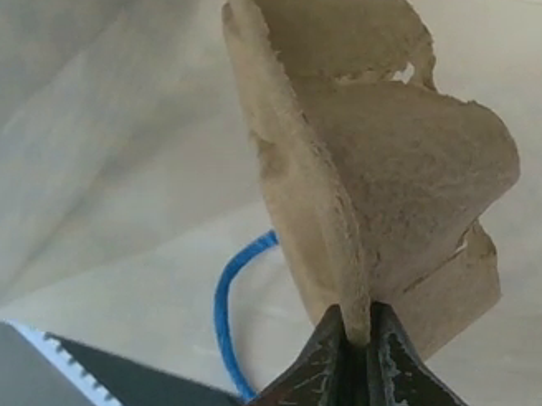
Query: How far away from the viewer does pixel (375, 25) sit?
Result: It's roughly 6.3 in from the lens.
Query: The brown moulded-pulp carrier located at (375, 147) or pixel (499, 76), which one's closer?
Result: The brown moulded-pulp carrier located at (375, 147) sits closer.
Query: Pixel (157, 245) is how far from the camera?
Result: Approximately 10.1 in.
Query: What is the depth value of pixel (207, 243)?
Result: Pixel (207, 243) sits about 10.0 in away.
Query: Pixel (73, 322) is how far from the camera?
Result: The camera is 9.4 in from pixel (73, 322).
